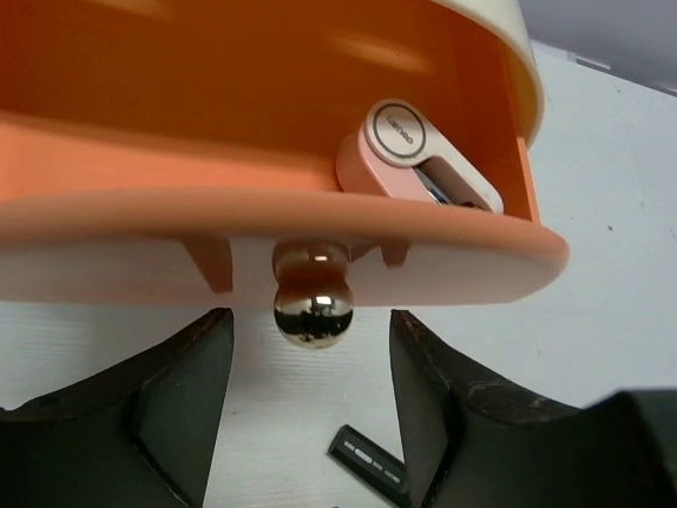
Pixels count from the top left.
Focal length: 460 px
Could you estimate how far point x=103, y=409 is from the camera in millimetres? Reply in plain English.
I'd estimate 67 millimeters.
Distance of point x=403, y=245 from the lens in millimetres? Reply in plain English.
That's 110 millimeters.
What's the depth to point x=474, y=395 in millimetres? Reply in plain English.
It's roughly 78 millimeters from the lens.
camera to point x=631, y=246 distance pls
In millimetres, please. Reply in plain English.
Estimated at 518 millimeters.
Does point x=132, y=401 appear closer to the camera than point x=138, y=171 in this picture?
Yes.
